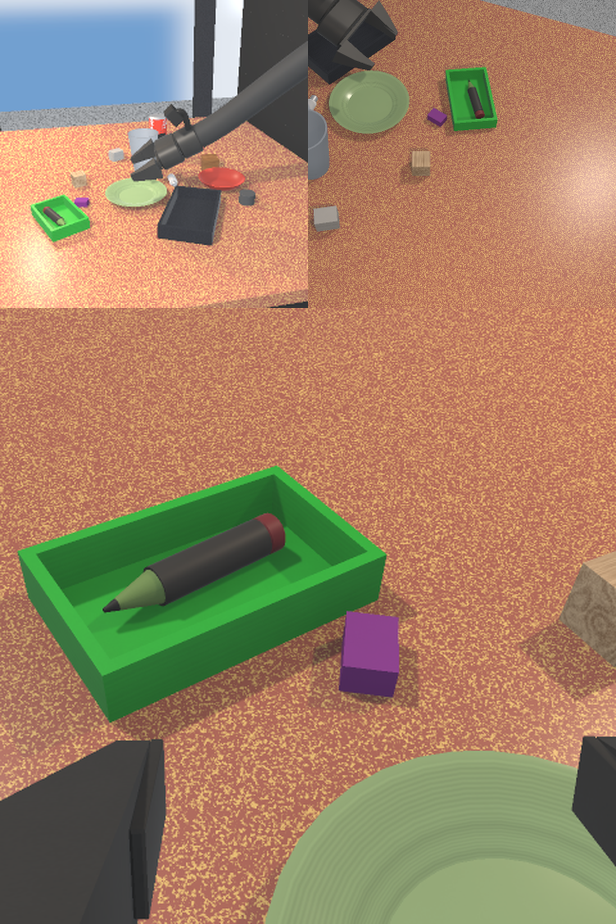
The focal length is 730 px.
Is the tray at pixel [216, 639] at less than 100 mm from the camera? Yes or no?
Answer: No
Looking at this photo, what's the depth of point [539, 308]? Tell me briefly.
Answer: It's about 609 mm away.
depth of the block at pixel [370, 654]
Tell me briefly.
Answer: Estimated at 285 mm.
